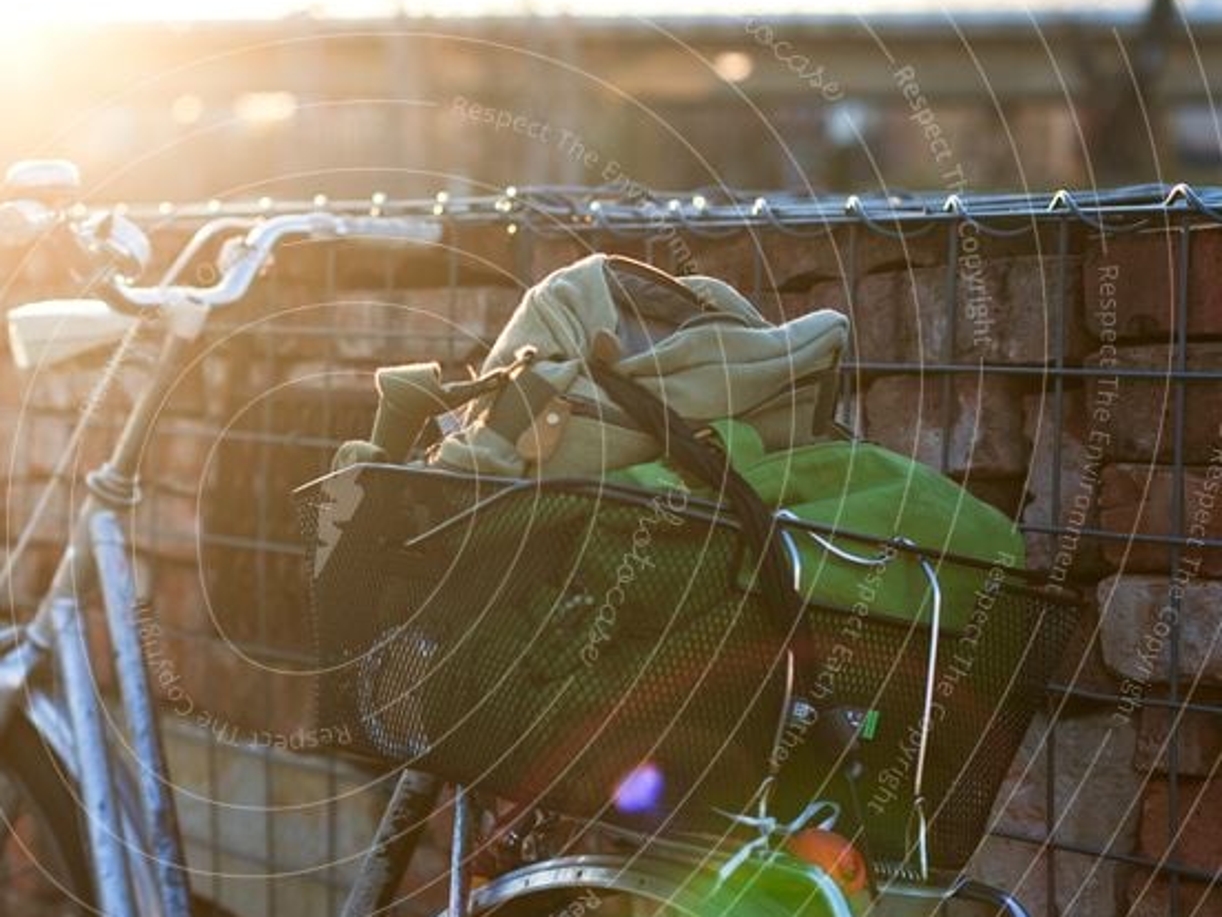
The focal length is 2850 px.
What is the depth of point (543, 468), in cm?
155.6
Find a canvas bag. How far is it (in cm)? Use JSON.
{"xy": [643, 348], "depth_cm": 159.7}
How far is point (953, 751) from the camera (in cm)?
154.4
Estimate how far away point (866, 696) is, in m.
1.516
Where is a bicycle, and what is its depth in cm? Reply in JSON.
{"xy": [52, 860], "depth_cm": 214.1}
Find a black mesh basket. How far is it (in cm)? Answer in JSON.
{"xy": [647, 665], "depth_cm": 153.5}
